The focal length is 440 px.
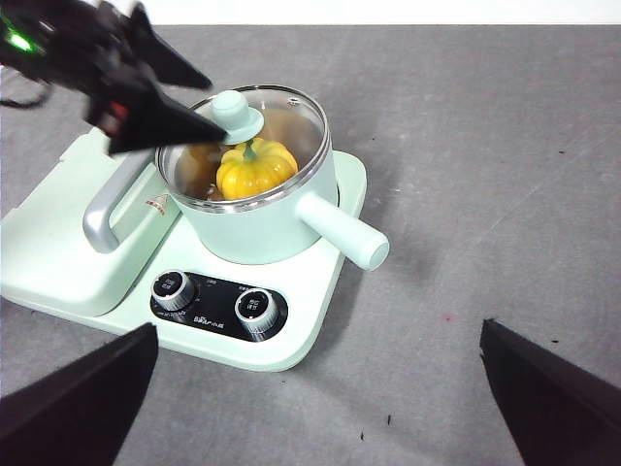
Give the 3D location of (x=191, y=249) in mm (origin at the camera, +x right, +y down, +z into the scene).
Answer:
(-127, 18, 439)

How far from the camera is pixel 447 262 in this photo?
45.1 cm

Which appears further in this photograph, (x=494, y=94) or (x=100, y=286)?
(x=494, y=94)

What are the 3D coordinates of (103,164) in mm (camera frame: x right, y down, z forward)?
(-241, -75, 493)

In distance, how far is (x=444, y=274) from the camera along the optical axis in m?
0.443

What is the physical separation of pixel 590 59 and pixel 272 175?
0.502 m

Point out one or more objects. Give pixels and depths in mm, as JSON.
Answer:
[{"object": "pumpkin", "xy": [255, 167], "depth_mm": 424}, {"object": "steamer", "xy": [272, 228], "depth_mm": 378}, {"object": "lid", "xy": [291, 112], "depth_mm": 425}]

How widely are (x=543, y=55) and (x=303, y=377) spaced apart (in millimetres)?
567

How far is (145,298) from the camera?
40.9cm

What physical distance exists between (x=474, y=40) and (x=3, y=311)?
74.4 cm

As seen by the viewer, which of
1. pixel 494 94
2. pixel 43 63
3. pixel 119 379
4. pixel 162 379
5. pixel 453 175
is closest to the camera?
pixel 119 379

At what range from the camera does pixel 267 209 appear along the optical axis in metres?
0.359

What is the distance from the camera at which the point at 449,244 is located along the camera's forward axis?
0.464m

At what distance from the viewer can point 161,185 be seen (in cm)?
45.5

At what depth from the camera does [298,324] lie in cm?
37.2

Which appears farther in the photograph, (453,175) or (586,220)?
(453,175)

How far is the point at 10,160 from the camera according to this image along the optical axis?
2.241 ft

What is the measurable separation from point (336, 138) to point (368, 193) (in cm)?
11.5
